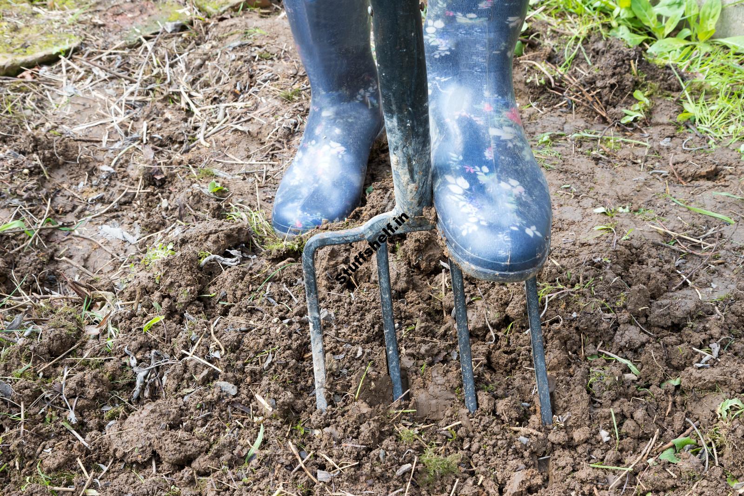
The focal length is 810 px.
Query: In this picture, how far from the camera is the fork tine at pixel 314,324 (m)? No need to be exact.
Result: 0.71 m
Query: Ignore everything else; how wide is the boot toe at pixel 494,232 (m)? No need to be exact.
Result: 0.10 m
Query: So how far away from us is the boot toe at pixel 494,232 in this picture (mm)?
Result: 671 mm
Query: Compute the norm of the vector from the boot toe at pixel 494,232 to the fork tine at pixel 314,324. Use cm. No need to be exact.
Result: 18 cm
